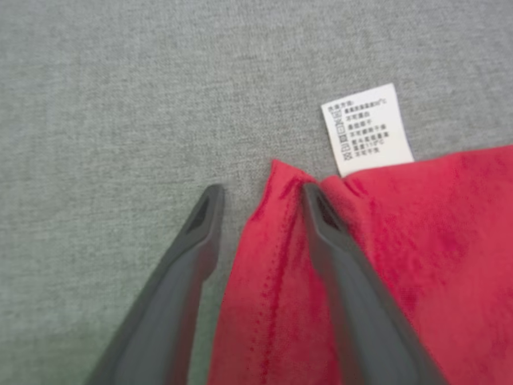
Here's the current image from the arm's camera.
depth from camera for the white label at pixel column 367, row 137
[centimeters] 9.9cm
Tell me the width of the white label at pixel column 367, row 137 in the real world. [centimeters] 2.7cm
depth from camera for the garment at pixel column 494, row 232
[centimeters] 9.3cm
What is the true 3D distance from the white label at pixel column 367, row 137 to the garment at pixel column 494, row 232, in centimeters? 5.4cm
